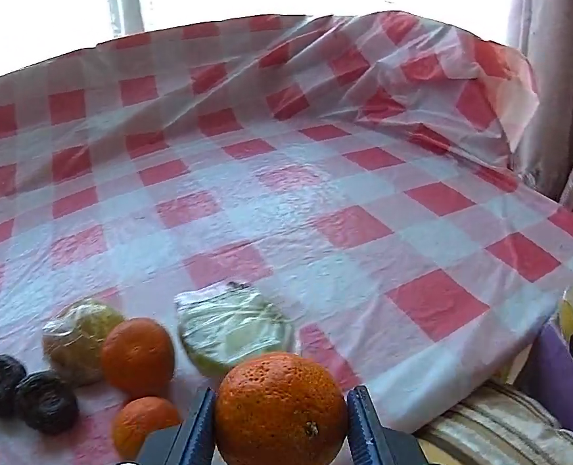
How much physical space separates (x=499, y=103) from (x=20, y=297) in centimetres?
56.4

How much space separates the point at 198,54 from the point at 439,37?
377 mm

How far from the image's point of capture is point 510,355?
23.0 cm

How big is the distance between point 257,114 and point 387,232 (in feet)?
1.187

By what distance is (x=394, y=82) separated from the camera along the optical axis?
523mm

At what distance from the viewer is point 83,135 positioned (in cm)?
53.0

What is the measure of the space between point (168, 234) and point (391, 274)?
19.7 cm

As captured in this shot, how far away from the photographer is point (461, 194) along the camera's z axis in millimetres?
402

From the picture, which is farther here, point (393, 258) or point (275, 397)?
point (393, 258)

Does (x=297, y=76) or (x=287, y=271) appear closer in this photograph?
(x=287, y=271)

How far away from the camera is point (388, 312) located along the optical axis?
26.3 cm

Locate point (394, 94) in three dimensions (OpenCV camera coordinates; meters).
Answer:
(0.150, -0.200, 0.538)

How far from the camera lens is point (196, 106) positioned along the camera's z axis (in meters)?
0.595

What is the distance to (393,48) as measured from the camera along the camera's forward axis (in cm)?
51.9

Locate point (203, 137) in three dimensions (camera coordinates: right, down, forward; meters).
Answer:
(-0.120, -0.141, 0.576)

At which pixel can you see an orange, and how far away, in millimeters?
[280, 418], 97 millimeters

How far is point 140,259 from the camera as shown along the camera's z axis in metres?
0.327

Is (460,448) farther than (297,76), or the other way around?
(297,76)
